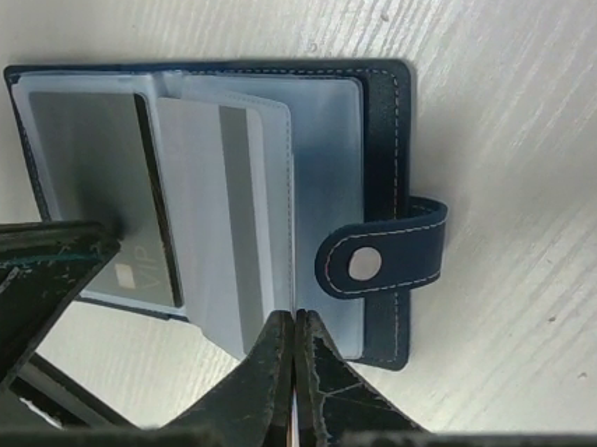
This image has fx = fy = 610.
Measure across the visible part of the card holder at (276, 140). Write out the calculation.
Actual size ≈ 9.9 cm
Opposite edges: (223, 63), (228, 351)
Size in pixels = √((228 − 223)² + (351 − 63)²) = 288 px
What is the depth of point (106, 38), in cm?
21.0
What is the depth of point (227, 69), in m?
0.19
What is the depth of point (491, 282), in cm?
18.5
